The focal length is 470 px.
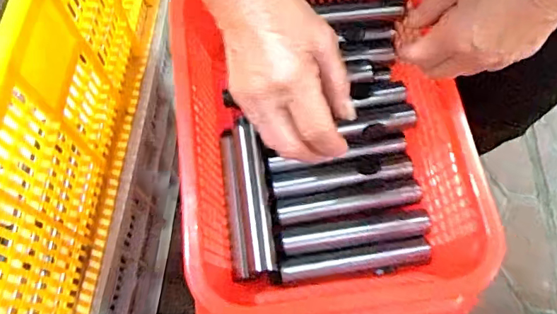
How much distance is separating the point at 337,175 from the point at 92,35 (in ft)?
1.093

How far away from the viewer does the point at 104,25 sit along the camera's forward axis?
1.928 feet

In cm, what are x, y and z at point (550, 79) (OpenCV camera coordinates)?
(31.3, -8.9, 54.3)

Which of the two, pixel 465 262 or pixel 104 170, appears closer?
pixel 465 262

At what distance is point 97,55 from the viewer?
57.5cm

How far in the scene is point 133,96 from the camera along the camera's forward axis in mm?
694

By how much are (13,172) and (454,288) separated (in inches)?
15.38

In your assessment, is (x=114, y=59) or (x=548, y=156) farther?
(x=548, y=156)

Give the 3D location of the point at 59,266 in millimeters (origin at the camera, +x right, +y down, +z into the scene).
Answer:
(-243, 122, 524)

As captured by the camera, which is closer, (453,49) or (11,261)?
(453,49)

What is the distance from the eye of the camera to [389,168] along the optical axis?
466mm

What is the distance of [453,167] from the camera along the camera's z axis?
0.416m

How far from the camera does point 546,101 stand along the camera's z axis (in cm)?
55.0

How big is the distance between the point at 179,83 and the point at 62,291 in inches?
11.58

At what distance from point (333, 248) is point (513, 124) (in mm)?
304

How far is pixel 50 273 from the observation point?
50.6 centimetres

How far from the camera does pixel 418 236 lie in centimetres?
44.2

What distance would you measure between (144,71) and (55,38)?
241 mm

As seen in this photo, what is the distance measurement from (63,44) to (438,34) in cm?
37.2

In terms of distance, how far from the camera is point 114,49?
0.618m

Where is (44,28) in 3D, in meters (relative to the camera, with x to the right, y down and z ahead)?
(-0.222, -0.121, 0.446)

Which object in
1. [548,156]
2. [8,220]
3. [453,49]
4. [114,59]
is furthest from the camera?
[548,156]

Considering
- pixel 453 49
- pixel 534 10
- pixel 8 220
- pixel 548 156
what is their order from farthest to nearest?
pixel 548 156 → pixel 8 220 → pixel 453 49 → pixel 534 10
